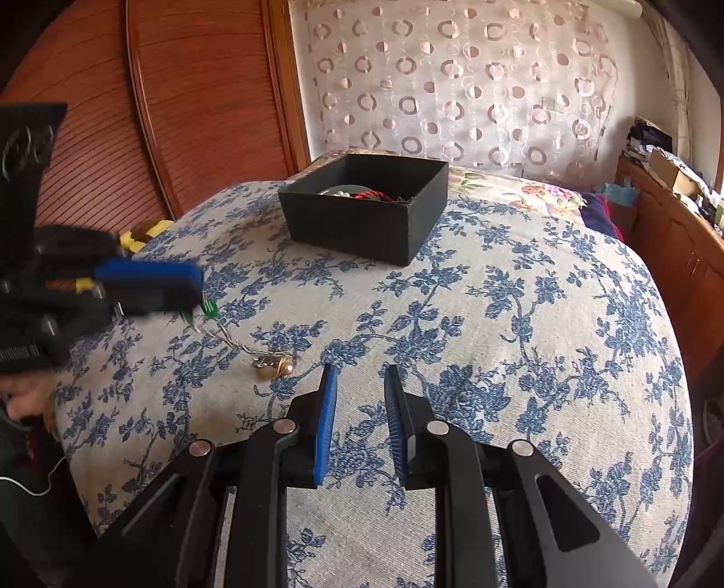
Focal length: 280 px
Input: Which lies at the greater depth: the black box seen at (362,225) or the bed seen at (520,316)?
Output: the black box
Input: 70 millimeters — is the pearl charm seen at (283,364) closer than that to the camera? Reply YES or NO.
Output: NO
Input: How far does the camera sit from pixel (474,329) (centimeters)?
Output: 17.5 centimeters
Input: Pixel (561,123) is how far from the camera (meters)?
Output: 1.193 meters
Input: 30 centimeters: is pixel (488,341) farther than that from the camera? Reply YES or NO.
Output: NO
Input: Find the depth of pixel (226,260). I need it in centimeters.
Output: 26.9 centimeters
